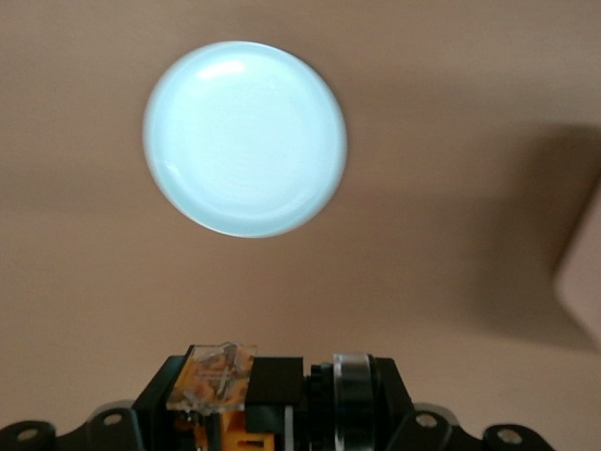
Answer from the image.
[request] How far is the blue plate at (x=246, y=137) from the orange switch at (x=236, y=443)?
[reply] 0.330 metres.
[request] Please compare the blue plate at (x=246, y=137) and the orange switch at (x=236, y=443) and say which is nearer to the camera.
[reply] The orange switch.
[request] What is the depth value of the spot at pixel (x=325, y=352)?
[reply] 0.508 metres.
[request] i need the depth for the spot at pixel (x=558, y=252)
[reply] 0.461 metres.
[request] How far away does the spot at pixel (x=212, y=159) sit from the point where this was shot?
[reply] 0.419 metres.
[request] Need to know the nearer one: the spot at pixel (x=409, y=54) or the spot at pixel (x=341, y=268).
[reply] The spot at pixel (x=409, y=54).
